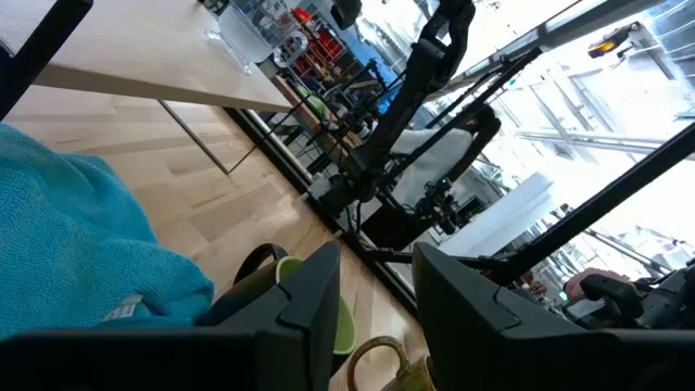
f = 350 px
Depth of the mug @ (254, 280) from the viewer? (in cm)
Approximately 26.2 centimeters.

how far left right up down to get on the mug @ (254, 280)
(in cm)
Approximately 8.2 centimeters to the left and 9.2 centimeters down.

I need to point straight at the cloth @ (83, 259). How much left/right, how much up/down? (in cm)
Needs 17.8 centimeters to the left and 5.5 centimeters down to point at the cloth @ (83, 259).

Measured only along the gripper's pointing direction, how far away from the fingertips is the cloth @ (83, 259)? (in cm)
Roughly 9.5 centimeters.

